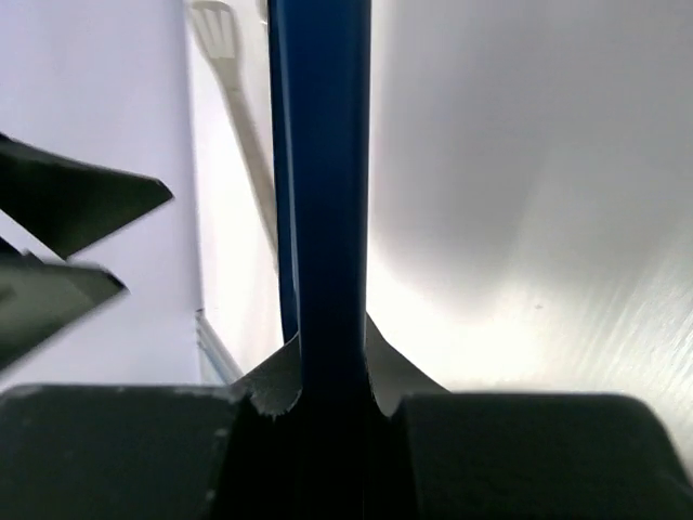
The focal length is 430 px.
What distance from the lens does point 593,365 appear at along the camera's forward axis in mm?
197

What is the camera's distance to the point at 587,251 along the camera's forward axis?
187mm

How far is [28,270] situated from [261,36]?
0.950 feet

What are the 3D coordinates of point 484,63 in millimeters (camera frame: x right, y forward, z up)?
(66, 205, 96)

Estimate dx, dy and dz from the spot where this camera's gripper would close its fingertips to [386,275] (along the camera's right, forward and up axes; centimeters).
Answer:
(3.0, 15.4, 0.6)

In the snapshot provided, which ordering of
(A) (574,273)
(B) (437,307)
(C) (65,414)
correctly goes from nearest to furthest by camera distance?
(C) (65,414) < (A) (574,273) < (B) (437,307)

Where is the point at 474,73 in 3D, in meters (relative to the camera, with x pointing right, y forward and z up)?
(0.063, 0.211, 0.093)

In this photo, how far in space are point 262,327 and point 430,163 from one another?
341 mm

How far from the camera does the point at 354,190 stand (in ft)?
0.206

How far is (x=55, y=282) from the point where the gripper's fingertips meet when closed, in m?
0.104

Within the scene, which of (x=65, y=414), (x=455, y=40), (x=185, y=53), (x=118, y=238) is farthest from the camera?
(x=118, y=238)

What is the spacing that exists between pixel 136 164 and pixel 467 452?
0.635 meters

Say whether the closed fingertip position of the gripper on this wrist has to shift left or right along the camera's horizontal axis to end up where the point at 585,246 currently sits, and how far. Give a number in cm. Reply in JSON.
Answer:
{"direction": "right", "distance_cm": 10.8}

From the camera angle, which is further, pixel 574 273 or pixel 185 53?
pixel 185 53

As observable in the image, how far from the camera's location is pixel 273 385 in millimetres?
78

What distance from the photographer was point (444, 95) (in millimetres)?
228

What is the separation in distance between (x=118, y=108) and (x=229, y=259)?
23.3cm

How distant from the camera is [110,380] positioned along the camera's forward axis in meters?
0.711

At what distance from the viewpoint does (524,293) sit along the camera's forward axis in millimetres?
217

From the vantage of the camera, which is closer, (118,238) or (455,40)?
(455,40)

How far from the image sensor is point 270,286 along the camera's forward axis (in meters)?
0.471

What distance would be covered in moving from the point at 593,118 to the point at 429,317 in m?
0.151

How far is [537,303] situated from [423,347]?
0.096 meters

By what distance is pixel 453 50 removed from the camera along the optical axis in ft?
0.713

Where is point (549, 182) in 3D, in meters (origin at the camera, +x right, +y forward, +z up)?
(0.092, 0.194, 0.035)

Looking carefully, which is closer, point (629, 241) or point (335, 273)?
point (335, 273)

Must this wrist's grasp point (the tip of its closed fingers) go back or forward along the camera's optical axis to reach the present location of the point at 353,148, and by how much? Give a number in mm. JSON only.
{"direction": "back", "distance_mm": 89}
